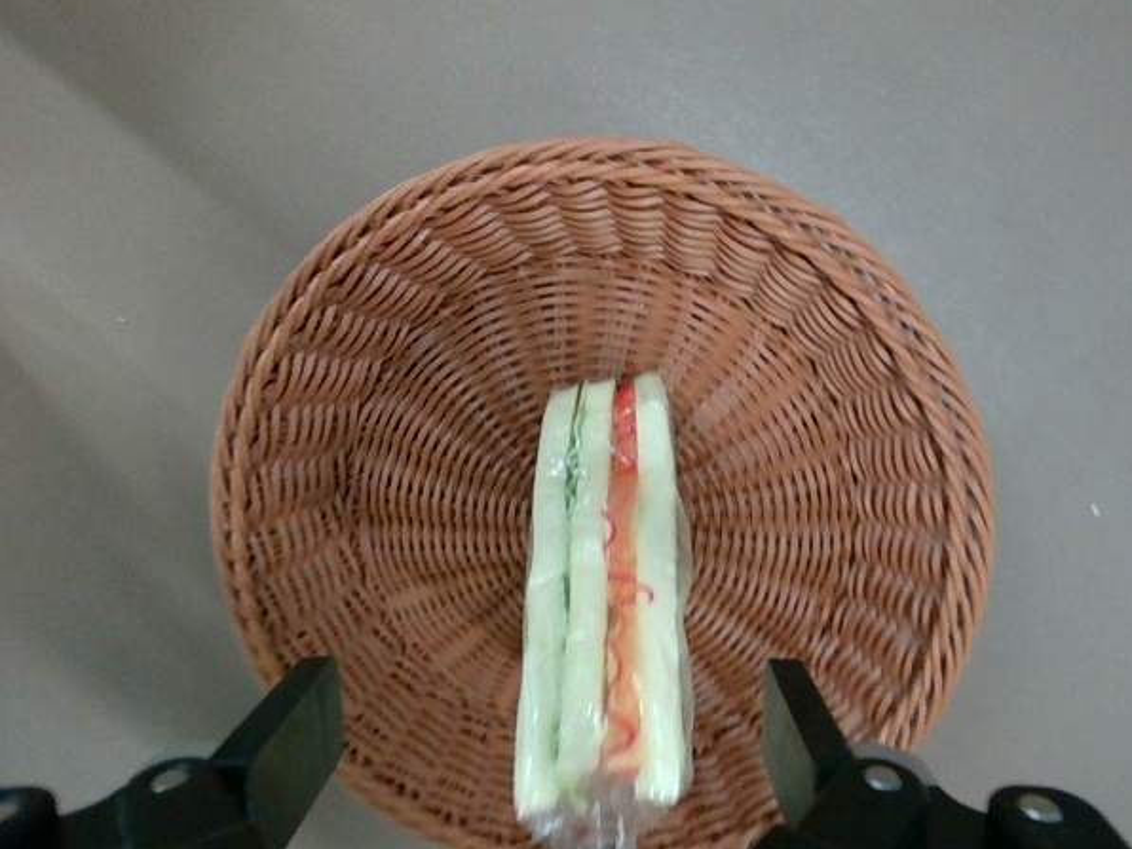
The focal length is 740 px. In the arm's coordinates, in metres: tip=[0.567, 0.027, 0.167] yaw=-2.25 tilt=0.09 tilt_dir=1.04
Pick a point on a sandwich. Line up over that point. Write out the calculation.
Sandwich: at (604, 597)
Going straight down, the gripper lands at: (597, 548)
Gap right in the image ≈ 0.003 m
Gap up in the image ≈ -0.013 m
Image right, in the arm's axes = (cos(yaw), sin(yaw)) = (cos(-2.25), sin(-2.25)) = (-0.628, -0.778)
Image up, in the arm's axes = (-sin(yaw), cos(yaw)) = (0.778, -0.628)
Move = gap right × image right + gap up × image up = 0.003 × (-0.628, -0.778) + (-0.013) × (0.778, -0.628) = (-0.012, 0.006) m
New position = tip + move = (0.567, 0.027) + (-0.012, 0.006) = (0.555, 0.033) m
Distance to move = √((-0.012)² + 0.006²) = 0.013 m
Lined up to begin with (within 0.02 m)? 0.013 < 0.02, so yes
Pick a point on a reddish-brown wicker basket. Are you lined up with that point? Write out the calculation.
Reddish-brown wicker basket: at (380, 447)
Going straight down, the gripper lands at: (597, 548)
Gap right in the image ≈ -0.103 m
Gap up in the image ≈ 0.019 m
Image right, in the arm's axes = (cos(yaw), sin(yaw)) = (cos(-2.25), sin(-2.25)) = (-0.628, -0.778)
Image up, in the arm's axes = (-sin(yaw), cos(yaw)) = (0.778, -0.628)
Move = gap right × image right + gap up × image up = -0.103 × (-0.628, -0.778) + 0.019 × (0.778, -0.628) = (0.079, 0.068) m
New position = tip + move = (0.567, 0.027) + (0.079, 0.068) = (0.646, 0.095) m
Distance to move = √(0.079² + 0.068²) = 0.104 m
Lined up (within 0.02 m)? 0.104 ≥ 0.02, so no
